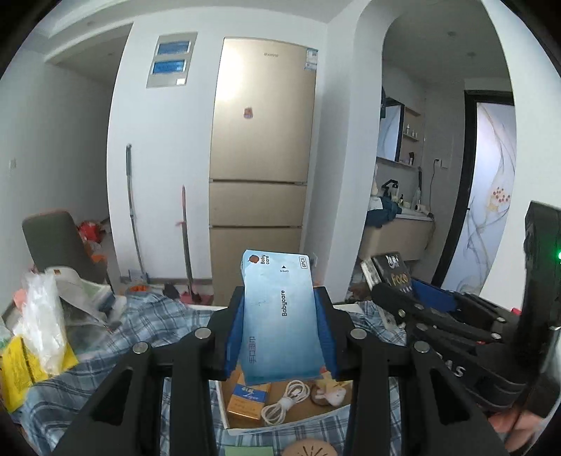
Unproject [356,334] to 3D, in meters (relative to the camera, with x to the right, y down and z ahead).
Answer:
(0.029, 0.037, 0.073)

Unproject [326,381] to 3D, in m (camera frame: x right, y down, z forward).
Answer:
(0.074, 0.234, 0.285)

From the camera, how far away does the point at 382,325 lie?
1.442ft

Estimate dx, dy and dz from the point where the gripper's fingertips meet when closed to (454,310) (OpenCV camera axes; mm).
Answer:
(148, 29, 1)

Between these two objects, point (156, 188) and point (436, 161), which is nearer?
point (156, 188)

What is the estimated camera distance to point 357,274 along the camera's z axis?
2078 millimetres

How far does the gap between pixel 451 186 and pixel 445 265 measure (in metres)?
0.754

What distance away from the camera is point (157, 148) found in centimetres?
130.4

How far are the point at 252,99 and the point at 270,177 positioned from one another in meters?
0.430

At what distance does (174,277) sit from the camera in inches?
67.27

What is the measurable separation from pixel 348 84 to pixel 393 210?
926 millimetres

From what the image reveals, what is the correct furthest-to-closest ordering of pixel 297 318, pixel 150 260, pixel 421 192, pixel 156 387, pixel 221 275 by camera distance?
pixel 421 192
pixel 150 260
pixel 221 275
pixel 297 318
pixel 156 387

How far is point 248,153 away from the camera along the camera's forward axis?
40.31 inches

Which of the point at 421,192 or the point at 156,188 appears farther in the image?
the point at 421,192

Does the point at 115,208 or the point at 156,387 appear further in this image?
the point at 115,208

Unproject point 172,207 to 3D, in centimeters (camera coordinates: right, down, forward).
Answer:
(-82.4, -22.2, 149.3)

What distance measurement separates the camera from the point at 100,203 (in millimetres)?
2502

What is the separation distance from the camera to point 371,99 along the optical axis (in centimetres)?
110.5

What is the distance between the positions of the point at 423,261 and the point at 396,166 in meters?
1.006

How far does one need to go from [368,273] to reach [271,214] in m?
1.026

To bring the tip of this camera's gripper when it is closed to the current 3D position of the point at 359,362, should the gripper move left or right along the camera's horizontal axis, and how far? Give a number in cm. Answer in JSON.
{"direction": "right", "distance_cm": 2.7}

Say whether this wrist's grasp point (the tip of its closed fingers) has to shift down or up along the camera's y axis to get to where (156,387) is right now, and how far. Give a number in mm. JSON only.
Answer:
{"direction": "down", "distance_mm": 16}

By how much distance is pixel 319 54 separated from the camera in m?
1.295

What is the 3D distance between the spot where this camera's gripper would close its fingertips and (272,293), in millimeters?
24

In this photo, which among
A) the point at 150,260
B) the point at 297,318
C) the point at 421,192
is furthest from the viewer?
the point at 421,192

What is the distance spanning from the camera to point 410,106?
1578 mm

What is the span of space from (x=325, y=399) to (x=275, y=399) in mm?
86
